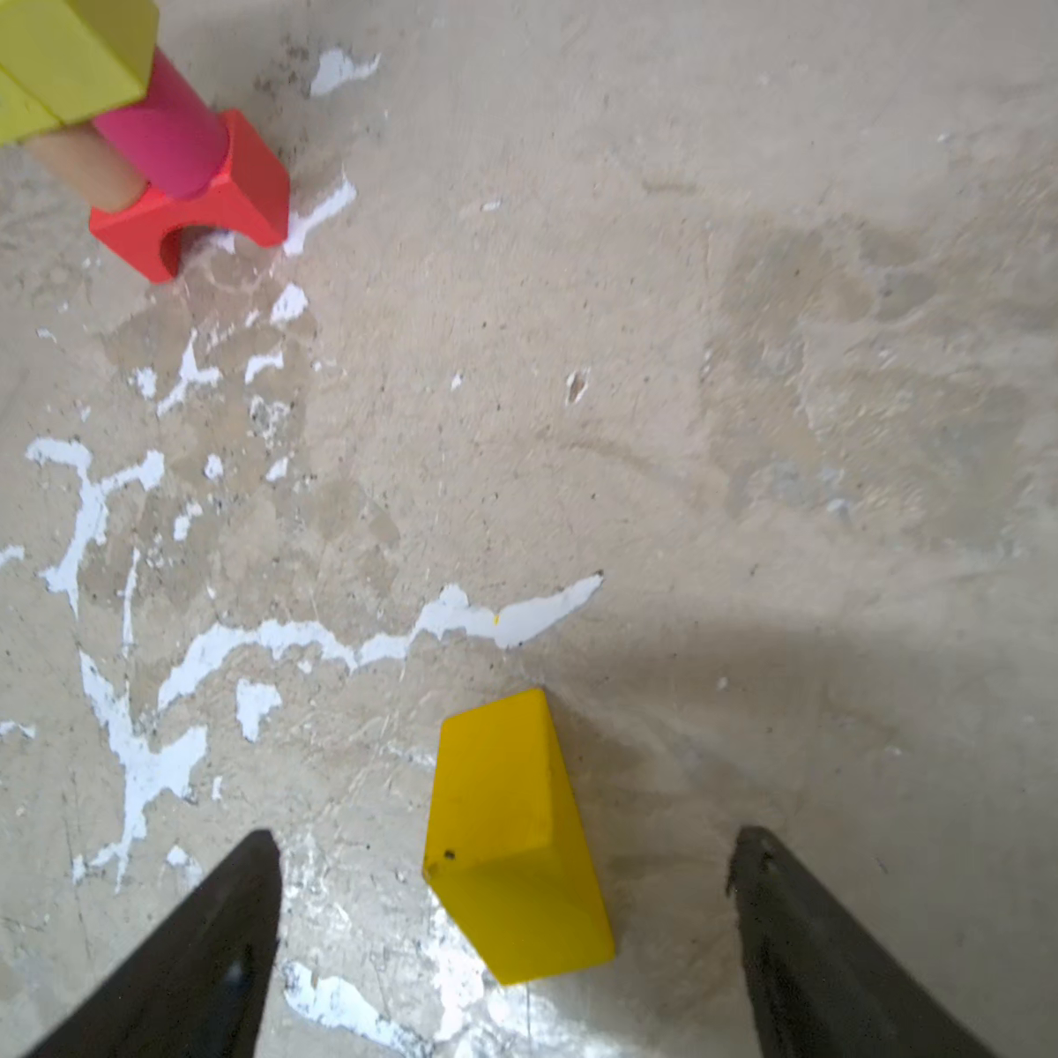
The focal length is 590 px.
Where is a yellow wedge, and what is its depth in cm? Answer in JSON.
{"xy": [488, 777], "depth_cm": 13.5}
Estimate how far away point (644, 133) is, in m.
0.185
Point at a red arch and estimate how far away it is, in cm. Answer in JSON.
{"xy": [209, 212], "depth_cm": 20.4}
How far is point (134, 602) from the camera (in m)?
0.199
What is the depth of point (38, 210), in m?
0.272
